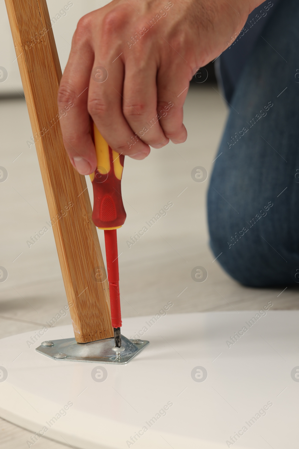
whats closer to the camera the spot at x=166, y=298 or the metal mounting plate The metal mounting plate.
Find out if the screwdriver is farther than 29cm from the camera Yes.
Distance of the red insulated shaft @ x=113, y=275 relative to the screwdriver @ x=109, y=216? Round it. ~5cm.
